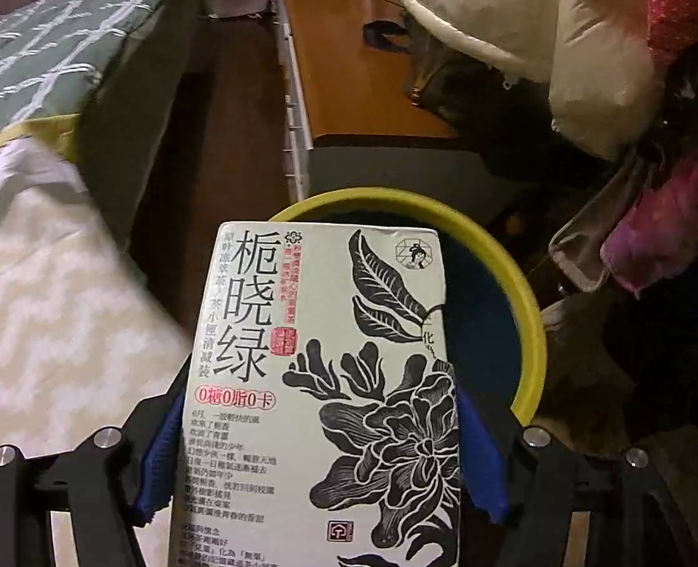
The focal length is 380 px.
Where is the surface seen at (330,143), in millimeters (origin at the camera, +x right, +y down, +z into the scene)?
(-27, -214, 560)

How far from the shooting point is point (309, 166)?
587mm

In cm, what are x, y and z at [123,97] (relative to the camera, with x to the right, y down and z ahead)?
(-55.7, -46.3, 75.3)

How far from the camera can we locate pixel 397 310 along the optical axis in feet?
0.349

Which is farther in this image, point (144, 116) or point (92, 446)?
point (144, 116)

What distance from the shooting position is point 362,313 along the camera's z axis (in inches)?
4.13

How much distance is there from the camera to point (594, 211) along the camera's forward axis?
320 millimetres

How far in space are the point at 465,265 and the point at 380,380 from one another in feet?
0.798

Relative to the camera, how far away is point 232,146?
4.601ft

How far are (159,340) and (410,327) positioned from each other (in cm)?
13.1

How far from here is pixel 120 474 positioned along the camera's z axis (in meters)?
0.064

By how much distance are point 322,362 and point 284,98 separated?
1.791m

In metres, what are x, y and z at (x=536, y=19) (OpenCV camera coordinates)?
(0.161, -0.214, 0.233)

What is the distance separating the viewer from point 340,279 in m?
0.110

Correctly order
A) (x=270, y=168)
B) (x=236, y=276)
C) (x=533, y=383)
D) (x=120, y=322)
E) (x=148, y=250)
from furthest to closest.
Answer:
1. (x=270, y=168)
2. (x=148, y=250)
3. (x=533, y=383)
4. (x=120, y=322)
5. (x=236, y=276)

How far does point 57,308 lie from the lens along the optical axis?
0.169m

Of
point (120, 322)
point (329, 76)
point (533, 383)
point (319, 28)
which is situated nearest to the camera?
point (120, 322)

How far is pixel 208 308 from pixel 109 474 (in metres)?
0.055

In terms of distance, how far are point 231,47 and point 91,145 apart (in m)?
1.755

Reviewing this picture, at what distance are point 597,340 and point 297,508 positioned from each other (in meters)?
0.486

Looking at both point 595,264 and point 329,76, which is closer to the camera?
point 595,264

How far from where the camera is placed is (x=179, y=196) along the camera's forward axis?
1.221 m
